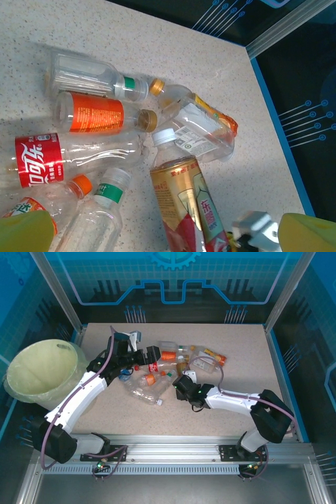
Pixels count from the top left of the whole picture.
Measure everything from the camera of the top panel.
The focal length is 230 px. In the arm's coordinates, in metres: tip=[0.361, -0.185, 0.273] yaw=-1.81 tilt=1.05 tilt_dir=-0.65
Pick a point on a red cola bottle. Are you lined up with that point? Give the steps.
Red cola bottle: pixel (39, 164)
Going straight down, the gripper lands at: (49, 239)
Gap right in the image ≈ -0.036 m
Gap up in the image ≈ 0.073 m
Image right, in the arm's axes = (cos(yaw), sin(yaw)) = (cos(-1.81), sin(-1.81)) = (-0.237, -0.972)
Image up, in the arm's axes = (-sin(yaw), cos(yaw)) = (0.972, -0.237)
Move = gap right × image right + gap up × image up = -0.036 × (-0.237, -0.972) + 0.073 × (0.972, -0.237) = (0.079, 0.018) m
Target = tip + move = (0.361, -0.185) + (0.079, 0.018) = (0.440, -0.167) m
Length of the move = √(0.079² + 0.018²) = 0.081 m
Lined up (within 0.02 m)? 0.081 ≥ 0.02, so no
